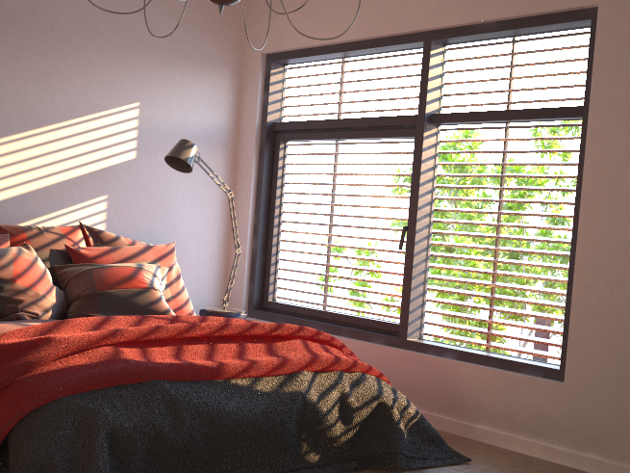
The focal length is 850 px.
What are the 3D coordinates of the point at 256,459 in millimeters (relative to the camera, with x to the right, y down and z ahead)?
(-250, 948, 3601)

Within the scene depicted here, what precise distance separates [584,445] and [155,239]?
315 centimetres

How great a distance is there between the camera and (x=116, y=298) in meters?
4.57

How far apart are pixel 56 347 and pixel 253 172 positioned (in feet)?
10.4

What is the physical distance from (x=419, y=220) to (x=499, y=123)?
746mm

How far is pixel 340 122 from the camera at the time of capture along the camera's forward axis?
19.0ft

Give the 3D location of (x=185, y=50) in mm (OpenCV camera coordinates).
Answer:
(-915, -1305, 6027)

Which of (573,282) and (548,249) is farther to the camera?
(548,249)

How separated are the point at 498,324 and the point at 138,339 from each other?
7.37 feet

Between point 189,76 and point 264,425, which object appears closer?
point 264,425

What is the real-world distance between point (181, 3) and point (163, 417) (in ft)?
11.8

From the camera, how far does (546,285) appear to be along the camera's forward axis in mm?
4686

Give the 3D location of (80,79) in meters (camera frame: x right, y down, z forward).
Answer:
(-1.51, -1.00, 5.48)

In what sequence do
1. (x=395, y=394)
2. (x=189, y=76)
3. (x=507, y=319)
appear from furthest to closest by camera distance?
(x=189, y=76)
(x=507, y=319)
(x=395, y=394)

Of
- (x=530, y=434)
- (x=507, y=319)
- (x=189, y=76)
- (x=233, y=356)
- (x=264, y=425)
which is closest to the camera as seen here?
(x=264, y=425)

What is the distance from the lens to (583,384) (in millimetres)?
4315

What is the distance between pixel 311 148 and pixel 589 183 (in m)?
2.27

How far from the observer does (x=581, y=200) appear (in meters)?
4.38

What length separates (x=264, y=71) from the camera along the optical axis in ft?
20.6

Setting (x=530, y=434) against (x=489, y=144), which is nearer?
(x=530, y=434)

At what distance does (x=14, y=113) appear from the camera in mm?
5192

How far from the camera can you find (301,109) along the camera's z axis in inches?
243

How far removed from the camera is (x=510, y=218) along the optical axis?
4.88m
